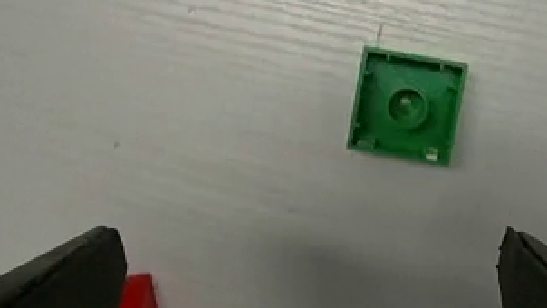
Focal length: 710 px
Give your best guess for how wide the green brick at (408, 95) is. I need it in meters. 0.031
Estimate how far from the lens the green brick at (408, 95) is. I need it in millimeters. 219
